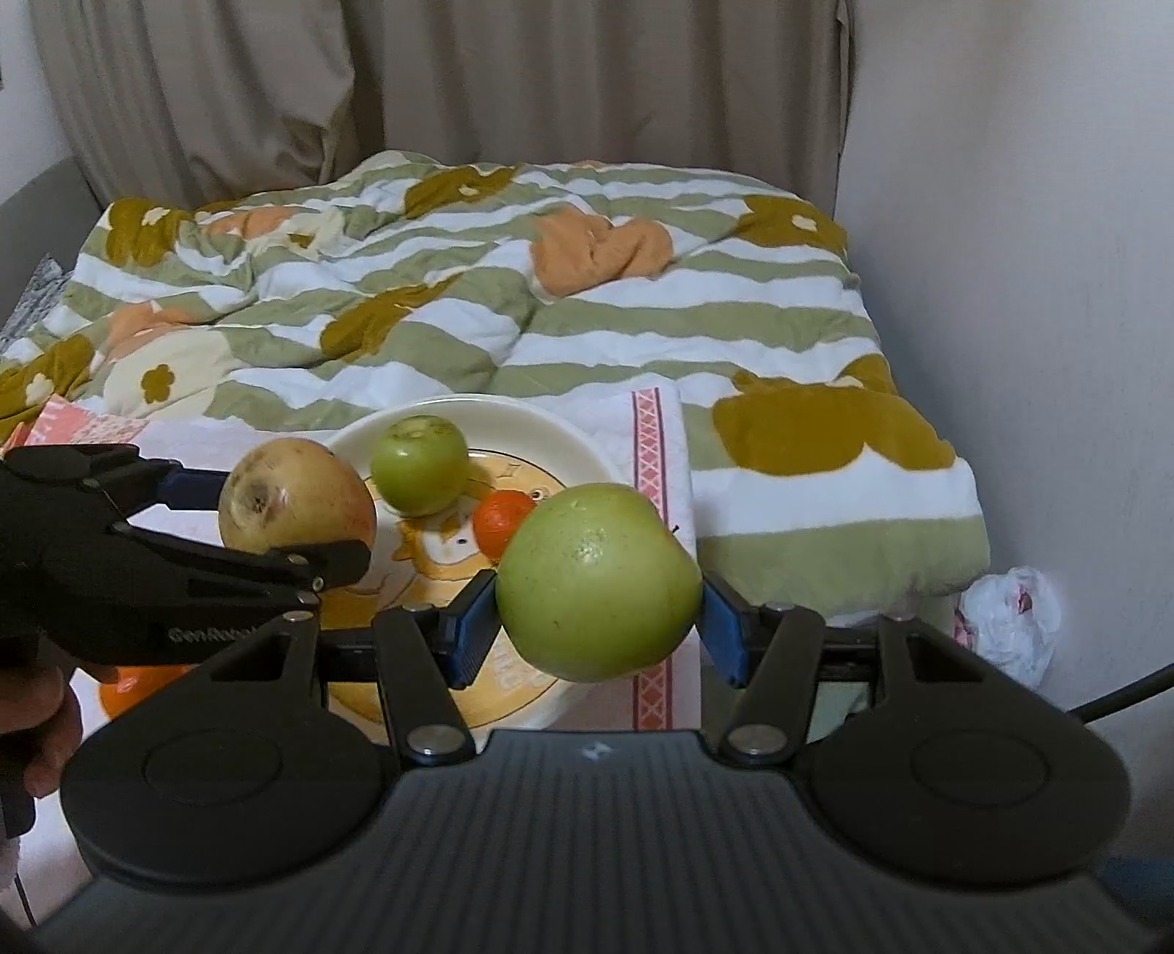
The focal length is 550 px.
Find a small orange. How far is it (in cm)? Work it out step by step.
Pixel: (499, 514)
Edge pixels: (478, 548), (517, 490)
Apparent span = √((517 − 478)² + (548 − 490)²) = 70 px
True span ≈ 3.4 cm
Depth = focal length × true span ÷ apparent span = 550 × 3.4 ÷ 70 = 26.7 cm
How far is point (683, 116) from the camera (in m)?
1.121
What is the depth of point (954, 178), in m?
0.612
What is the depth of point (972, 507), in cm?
38.4
